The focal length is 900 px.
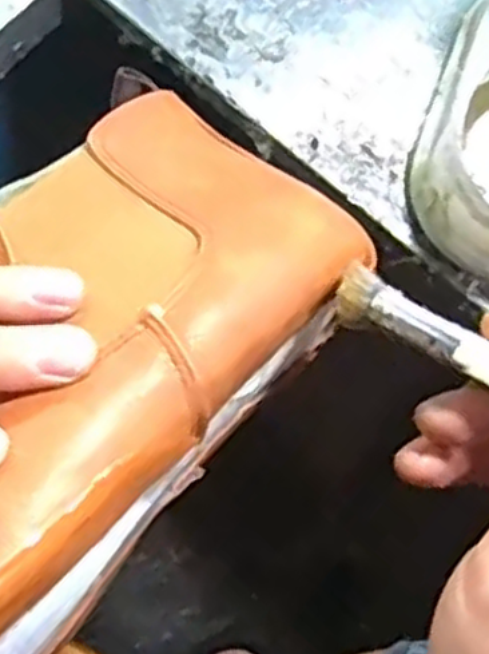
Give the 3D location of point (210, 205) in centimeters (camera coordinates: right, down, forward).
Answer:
(-1.2, -4.2, 30.5)

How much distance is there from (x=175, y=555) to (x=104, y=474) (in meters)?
0.83

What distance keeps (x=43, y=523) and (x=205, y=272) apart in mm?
89

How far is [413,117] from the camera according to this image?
46.2 centimetres

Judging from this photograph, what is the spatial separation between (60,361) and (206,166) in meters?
0.10

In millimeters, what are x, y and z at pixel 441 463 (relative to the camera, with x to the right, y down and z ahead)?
(59, 40, 279)

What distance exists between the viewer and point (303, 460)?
3.421 feet

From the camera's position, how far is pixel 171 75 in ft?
1.56

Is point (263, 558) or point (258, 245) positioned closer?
point (258, 245)

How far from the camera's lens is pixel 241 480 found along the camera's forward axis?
1.05 metres

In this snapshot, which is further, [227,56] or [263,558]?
[263,558]

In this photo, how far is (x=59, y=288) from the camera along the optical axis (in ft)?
0.90

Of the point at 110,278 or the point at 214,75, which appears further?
the point at 214,75

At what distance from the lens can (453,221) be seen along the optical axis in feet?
1.38

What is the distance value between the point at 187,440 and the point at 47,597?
0.06 meters

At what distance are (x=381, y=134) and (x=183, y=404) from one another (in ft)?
0.81

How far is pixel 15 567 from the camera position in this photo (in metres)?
0.23

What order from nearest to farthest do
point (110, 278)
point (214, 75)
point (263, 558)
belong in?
1. point (110, 278)
2. point (214, 75)
3. point (263, 558)

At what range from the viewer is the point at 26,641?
10.08 inches

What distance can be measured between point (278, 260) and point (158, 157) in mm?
65

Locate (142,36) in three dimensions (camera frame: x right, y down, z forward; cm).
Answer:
(-5.6, -15.9, 47.5)

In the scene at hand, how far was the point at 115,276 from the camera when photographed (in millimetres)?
288

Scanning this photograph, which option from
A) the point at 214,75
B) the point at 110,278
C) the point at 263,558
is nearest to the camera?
the point at 110,278
